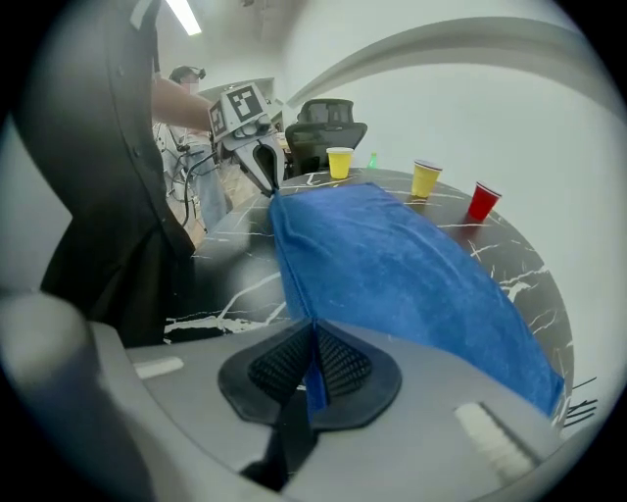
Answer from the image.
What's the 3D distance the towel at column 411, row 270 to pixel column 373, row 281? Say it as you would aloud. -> Six centimetres.
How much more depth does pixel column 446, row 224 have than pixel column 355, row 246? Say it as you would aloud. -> Four centimetres.
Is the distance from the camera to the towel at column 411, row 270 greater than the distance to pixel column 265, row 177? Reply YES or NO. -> NO.
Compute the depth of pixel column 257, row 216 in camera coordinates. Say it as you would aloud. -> Twenty-eight centimetres.
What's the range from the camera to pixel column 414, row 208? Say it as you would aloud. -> Twenty-eight centimetres.
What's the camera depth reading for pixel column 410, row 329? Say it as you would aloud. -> Twelve centimetres.
